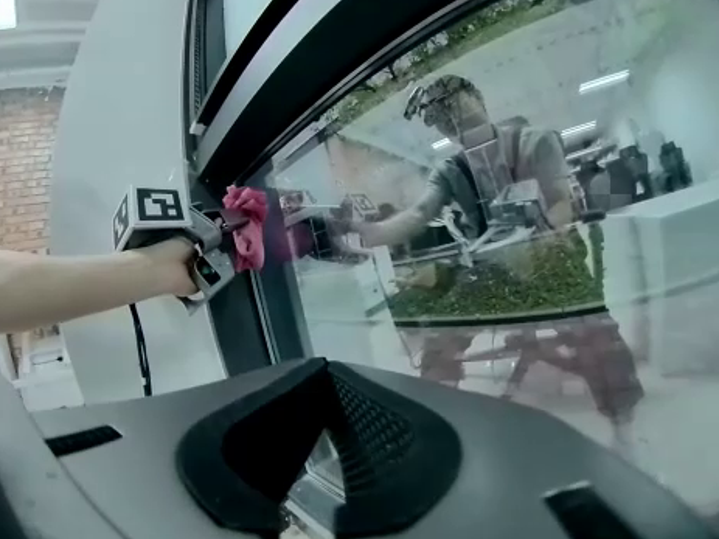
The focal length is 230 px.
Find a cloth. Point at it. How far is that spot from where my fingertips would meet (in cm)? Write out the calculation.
Where the fingertips would meet: at (317, 356), depth ~ 10.7 cm
Cloth: at (249, 202), depth ~ 35.1 cm
Ahead = object depth - fingertip depth = 35.1 - 10.7 = 24.4 cm
Right of the fingertips ~ -12.3 cm
Down from the fingertips ~ -12.2 cm
Total distance = sqrt(ahead**2 + right**2 + down**2) = sqrt(24.4**2 + (-12.3)**2 + (-12.2)**2) = 29.9 cm
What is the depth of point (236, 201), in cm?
35.3
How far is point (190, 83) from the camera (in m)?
0.425
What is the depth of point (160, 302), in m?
0.370
